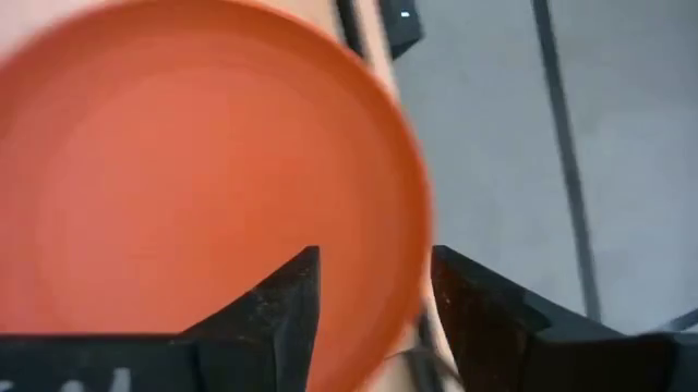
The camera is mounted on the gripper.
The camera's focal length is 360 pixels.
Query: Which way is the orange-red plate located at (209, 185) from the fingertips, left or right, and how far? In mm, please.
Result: 86 millimeters to the left
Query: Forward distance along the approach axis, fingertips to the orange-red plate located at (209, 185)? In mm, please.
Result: 87 millimeters
